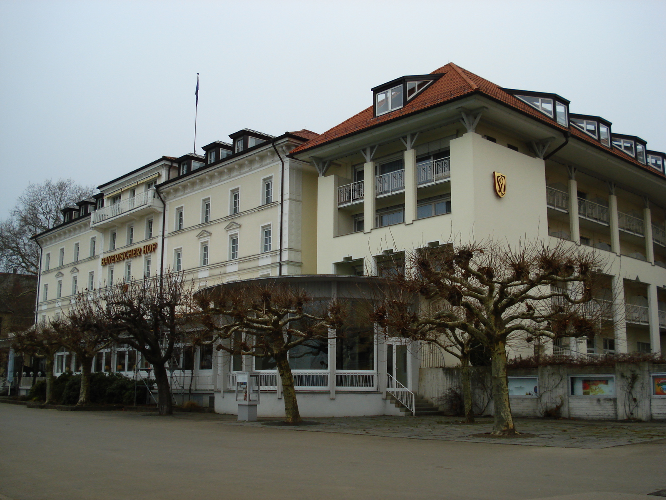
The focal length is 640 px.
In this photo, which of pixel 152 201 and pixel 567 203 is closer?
pixel 567 203

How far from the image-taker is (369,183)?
30.0m

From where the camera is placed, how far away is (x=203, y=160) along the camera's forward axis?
1652 inches

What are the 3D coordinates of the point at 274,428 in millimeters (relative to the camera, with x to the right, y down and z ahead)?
(-1661, 5101, 18438)

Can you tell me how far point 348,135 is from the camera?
96.8 feet

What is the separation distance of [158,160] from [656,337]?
32085mm

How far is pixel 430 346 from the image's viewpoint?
24.6m

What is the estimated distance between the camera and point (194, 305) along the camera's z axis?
24406 millimetres

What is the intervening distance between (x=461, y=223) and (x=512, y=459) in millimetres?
15789

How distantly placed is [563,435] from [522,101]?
19359mm

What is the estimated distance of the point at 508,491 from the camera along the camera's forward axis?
26.4 ft

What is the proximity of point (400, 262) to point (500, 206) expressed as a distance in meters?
5.76

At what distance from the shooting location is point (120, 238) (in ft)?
157

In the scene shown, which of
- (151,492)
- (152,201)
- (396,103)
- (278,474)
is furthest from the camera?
(152,201)

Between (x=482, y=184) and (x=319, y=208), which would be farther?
(x=319, y=208)

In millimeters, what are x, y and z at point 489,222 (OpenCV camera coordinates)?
(6404, -1131, 26344)

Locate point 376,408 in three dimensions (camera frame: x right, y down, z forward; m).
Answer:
(1.61, 5.87, 23.88)

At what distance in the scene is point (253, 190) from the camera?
1382 inches

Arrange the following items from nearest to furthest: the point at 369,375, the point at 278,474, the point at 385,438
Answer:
the point at 278,474
the point at 385,438
the point at 369,375

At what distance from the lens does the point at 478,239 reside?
25547 millimetres

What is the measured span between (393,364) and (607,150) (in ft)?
51.5

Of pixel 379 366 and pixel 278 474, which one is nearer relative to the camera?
pixel 278 474

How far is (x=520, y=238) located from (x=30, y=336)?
25502 mm
